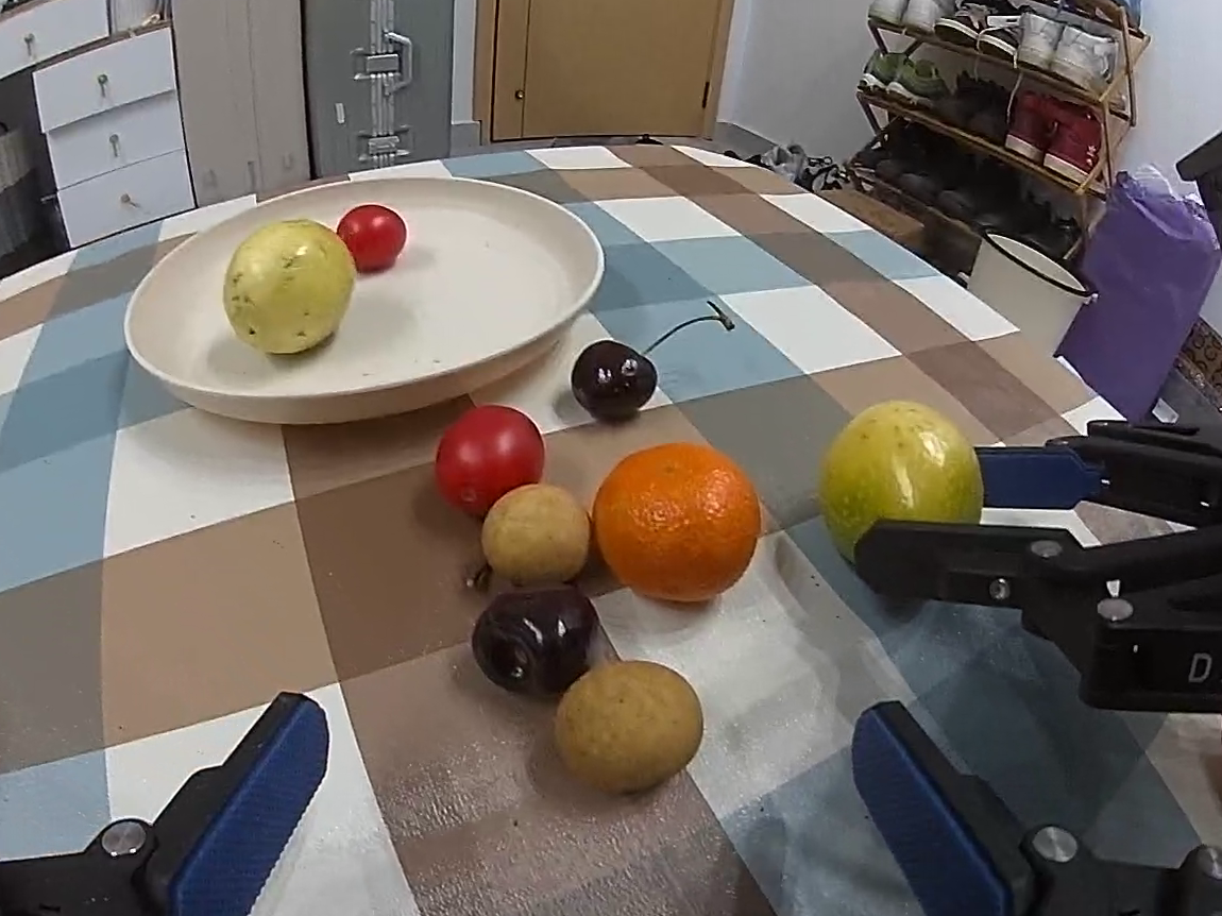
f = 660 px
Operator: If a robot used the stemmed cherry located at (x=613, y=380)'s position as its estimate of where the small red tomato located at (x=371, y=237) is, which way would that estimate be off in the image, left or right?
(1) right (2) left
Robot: (1)
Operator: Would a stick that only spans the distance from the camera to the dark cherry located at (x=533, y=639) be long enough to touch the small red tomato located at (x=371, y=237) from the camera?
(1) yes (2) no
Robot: (2)
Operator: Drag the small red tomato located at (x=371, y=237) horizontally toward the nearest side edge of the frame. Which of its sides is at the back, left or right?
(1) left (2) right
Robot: (2)
